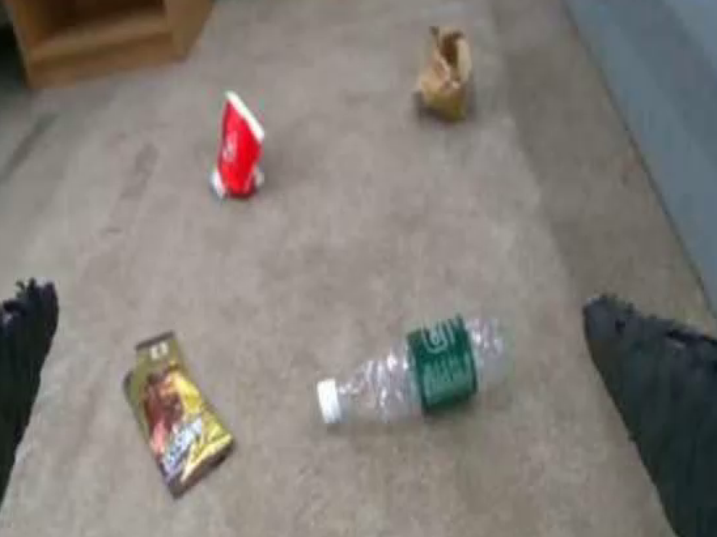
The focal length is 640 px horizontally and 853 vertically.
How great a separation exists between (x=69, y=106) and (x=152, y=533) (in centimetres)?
104.7

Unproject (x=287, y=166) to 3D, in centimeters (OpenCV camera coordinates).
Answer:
(-11.9, -12.3, 102.6)

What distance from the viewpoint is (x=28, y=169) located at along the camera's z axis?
46.78 inches

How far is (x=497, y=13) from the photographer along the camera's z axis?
1.316 m

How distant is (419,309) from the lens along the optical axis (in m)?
0.748

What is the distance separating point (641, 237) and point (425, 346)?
1.054ft

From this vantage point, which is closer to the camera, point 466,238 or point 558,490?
point 558,490

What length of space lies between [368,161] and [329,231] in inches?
5.97

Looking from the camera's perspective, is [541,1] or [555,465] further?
[541,1]

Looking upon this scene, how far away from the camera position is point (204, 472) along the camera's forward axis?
616 mm

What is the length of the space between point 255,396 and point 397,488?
18.5cm

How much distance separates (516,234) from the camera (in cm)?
81.8

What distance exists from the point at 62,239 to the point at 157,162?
0.691 ft

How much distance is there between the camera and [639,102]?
86.0 centimetres

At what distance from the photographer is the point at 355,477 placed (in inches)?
23.32

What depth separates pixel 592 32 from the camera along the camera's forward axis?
108.5cm

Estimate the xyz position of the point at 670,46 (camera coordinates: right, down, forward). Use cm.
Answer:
(31.1, -16.8, 70.5)

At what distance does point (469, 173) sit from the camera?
3.050ft

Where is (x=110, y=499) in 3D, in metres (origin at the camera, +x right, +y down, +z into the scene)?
(-0.251, 0.176, 0.606)

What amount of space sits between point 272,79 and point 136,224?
0.430m

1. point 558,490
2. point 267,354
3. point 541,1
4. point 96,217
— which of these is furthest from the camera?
point 541,1

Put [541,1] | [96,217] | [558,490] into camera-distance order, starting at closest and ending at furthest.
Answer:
[558,490], [96,217], [541,1]

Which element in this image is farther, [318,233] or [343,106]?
[343,106]
